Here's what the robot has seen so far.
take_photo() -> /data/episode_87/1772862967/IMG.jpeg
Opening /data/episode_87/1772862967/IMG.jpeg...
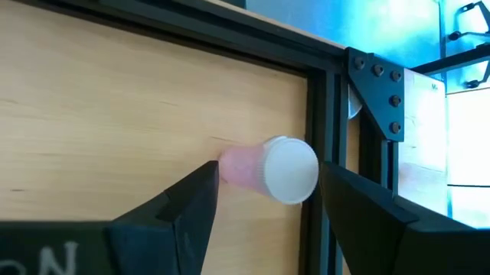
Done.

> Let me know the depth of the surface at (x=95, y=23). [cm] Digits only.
13.3
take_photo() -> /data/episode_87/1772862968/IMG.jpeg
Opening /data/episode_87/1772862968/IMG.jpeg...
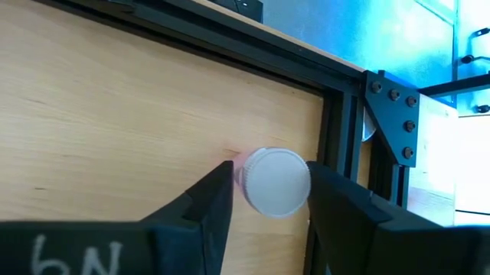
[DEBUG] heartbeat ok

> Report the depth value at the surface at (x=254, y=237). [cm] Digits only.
15.9
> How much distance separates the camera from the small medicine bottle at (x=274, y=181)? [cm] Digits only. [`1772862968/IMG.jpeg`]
9.2
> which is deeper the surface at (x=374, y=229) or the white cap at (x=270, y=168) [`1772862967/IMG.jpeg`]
white cap at (x=270, y=168)
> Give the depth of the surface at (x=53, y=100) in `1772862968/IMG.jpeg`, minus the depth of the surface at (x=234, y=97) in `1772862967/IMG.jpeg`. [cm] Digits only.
-4.6
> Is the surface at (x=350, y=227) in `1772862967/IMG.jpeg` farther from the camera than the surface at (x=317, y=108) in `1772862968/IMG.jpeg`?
no
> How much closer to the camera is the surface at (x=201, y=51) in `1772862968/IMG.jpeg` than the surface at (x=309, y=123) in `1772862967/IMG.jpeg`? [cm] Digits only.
2.8
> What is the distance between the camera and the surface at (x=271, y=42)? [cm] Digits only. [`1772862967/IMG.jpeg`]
16.5
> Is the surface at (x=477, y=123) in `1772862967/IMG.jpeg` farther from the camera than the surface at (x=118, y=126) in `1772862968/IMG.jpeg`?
yes
